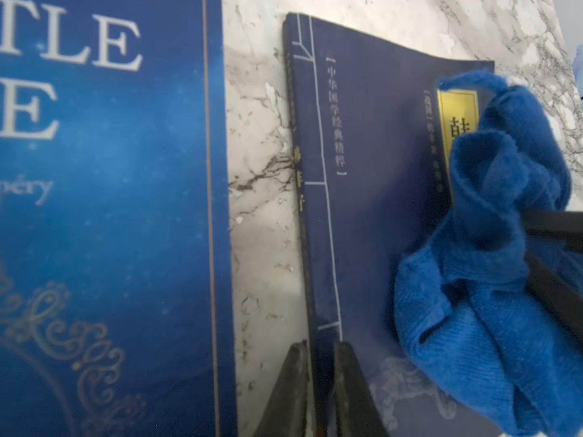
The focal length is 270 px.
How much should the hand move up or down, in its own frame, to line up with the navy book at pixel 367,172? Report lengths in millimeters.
46 mm up
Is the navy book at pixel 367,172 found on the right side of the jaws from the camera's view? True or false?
true
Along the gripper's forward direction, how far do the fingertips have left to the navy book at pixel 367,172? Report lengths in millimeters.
44 mm
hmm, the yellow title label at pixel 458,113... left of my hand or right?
right
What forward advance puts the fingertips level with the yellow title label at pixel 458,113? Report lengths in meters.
0.072 m
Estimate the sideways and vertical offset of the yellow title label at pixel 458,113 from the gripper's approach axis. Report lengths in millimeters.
71 mm right, then 63 mm up
